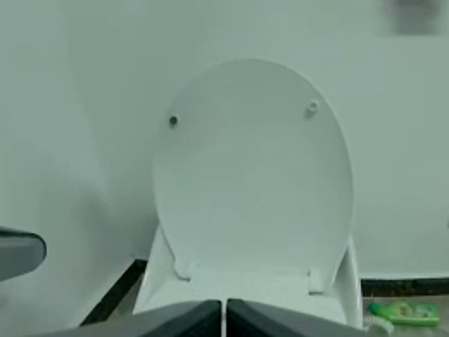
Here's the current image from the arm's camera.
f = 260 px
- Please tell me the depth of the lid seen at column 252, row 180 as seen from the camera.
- approx. 45.5 cm
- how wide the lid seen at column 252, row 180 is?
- approx. 35.8 cm
